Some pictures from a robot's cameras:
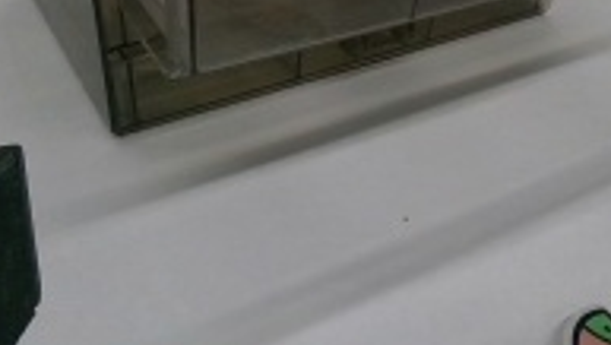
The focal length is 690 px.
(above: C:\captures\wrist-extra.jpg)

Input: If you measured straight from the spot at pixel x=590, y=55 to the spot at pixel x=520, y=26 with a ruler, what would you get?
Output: 3.7 cm
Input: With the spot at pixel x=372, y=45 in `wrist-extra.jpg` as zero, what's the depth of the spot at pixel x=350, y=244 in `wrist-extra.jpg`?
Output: -7.4 cm
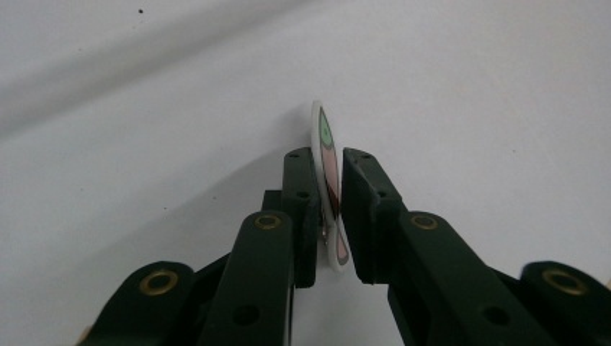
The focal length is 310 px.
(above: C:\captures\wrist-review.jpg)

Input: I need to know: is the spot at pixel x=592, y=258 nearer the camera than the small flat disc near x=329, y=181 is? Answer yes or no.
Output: No
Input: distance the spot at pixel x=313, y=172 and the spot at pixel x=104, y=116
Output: 7.1 cm
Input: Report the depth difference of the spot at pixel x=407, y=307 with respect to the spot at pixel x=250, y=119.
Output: -4.4 cm
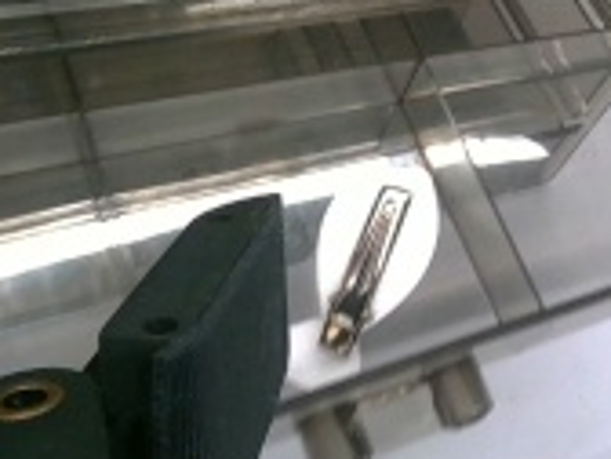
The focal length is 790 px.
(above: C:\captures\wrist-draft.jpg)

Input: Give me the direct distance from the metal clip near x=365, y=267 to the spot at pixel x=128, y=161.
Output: 5.3 cm
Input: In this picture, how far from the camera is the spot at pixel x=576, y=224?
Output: 26.9 cm
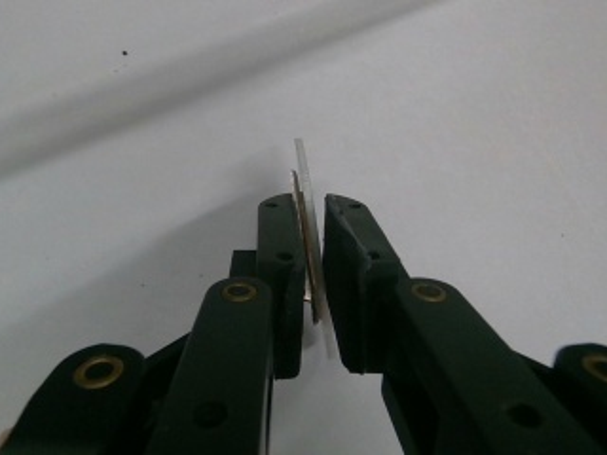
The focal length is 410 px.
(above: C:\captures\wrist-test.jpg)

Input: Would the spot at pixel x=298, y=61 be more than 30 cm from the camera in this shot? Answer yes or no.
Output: No
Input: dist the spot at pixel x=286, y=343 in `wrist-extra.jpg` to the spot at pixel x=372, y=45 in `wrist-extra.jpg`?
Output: 15.3 cm
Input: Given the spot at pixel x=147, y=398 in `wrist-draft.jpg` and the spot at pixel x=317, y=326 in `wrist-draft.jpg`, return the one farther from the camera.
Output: The spot at pixel x=317, y=326 in `wrist-draft.jpg`
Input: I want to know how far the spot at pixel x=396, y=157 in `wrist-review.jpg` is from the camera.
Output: 12.7 cm
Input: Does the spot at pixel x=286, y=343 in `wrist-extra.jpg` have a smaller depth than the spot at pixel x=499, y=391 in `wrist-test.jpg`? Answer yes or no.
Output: No
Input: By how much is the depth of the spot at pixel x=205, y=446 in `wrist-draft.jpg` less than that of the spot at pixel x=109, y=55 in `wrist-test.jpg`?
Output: 4.3 cm
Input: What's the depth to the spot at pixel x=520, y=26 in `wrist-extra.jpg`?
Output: 34.7 cm
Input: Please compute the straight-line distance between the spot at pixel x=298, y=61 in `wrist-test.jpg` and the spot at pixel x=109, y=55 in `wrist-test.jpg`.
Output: 6.1 cm
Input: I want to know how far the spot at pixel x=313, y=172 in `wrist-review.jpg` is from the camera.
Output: 9.3 cm
